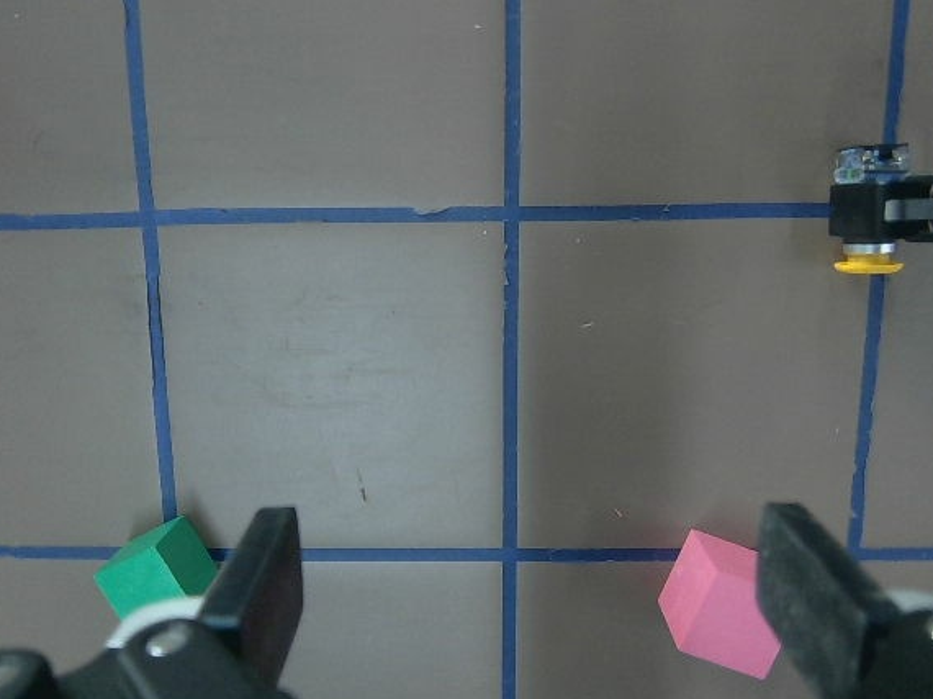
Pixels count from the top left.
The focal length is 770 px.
If I tell someone standing where the camera is to look right of the green cube located at [167, 565] to find the pink cube located at [709, 603], is that correct advice? Answer: yes
If you pull the green cube located at [167, 565] toward the centre of the photo, on which side of it are you, right or left? Answer: right
